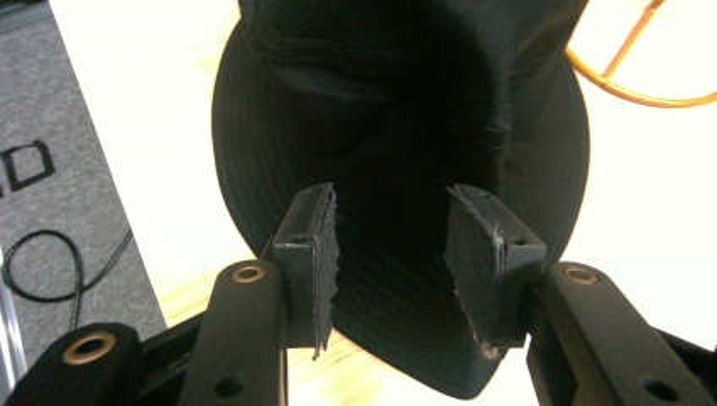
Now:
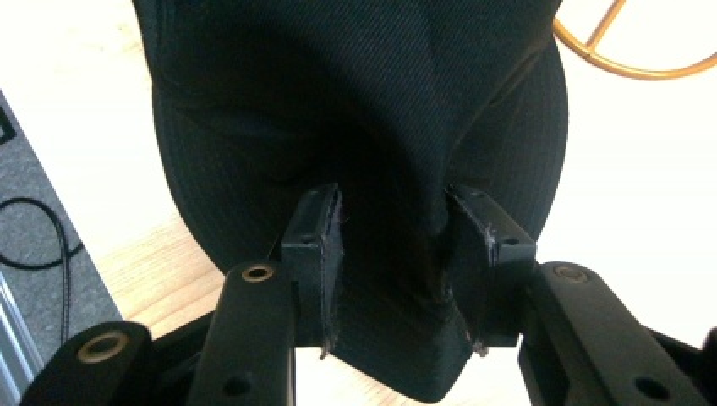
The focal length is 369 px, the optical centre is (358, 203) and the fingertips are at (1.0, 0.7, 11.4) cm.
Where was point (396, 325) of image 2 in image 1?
[427, 325]
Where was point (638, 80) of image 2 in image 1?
[653, 107]
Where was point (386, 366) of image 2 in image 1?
[420, 363]
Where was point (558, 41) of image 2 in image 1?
[576, 72]
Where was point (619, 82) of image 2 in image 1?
[635, 109]
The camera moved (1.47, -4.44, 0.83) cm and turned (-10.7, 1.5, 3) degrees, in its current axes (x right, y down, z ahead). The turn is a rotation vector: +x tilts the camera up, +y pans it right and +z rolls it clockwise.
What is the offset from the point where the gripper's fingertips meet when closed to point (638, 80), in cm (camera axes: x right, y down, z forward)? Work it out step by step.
Match in image 1: (653, 107)
Lens distortion: small
Without the rotation = (653, 107) rotated by (10.7, -1.5, -3) degrees = (651, 15)
Shift in y = 15 - 80 = -65 px
Pixels from centre = 15 - 203 = -188 px
Depth = (focal length × move down - pixels from centre × move ahead) / shift = (369 × (-4.44) - (-188) × 0.83) / (-65) = (-1638.36 - (-156.04)) / (-65) = -1482.32 / (-65) = 22.8 cm
Right of the camera ≈ 17.5 cm
Down from the camera ≈ -7.7 cm
From the fingertips = (right, down, depth) - fingertips = (17.5, -7.7, 22.8) - (1.0, 0.7, 11.4) = (16.5, -8.4, 11.4) cm
Would the fingertips close on that exact spot? no
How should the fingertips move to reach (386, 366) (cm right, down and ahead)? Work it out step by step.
Match in image 1: (420, 363)
Lens distortion: small
Without the rotation = (420, 363) rotated by (10.7, -1.5, -3) degrees = (413, 283)
Shift in y = 283 - 366 = -83 px
Pixels from centre = 283 - 203 = 80 px
Depth = (focal length × move down - pixels from centre × move ahead) / shift = (369 × (-4.44) - 80 × 0.83) / (-83) = (-1638.36 - 66.4) / (-83) = -1704.76 / (-83) = 20.5 cm
Right of the camera = (x - centre x) × depth / focal length = (386 - 358) × 20.5 / 369 = 1.6 cm
Down from the camera = (y - centre y) × depth / focal length = (366 - 203) × 20.5 / 369 = 9.1 cm
From the fingertips = (right, down, depth) - fingertips = (1.6, 9.1, 20.5) - (1.0, 0.7, 11.4) = (0.6, 8.4, 9.1) cm
Would the fingertips close on that exact spot? no
